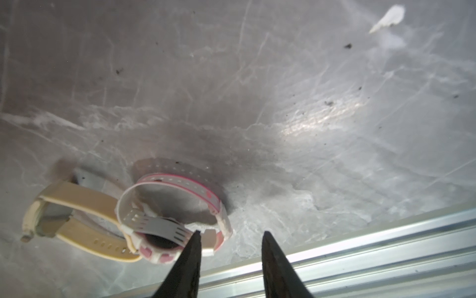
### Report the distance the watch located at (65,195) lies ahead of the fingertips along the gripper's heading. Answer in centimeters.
Approximately 1.5 cm.

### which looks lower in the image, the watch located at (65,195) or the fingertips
The fingertips.

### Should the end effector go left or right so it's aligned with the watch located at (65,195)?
Left.

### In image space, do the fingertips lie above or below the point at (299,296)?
Above.

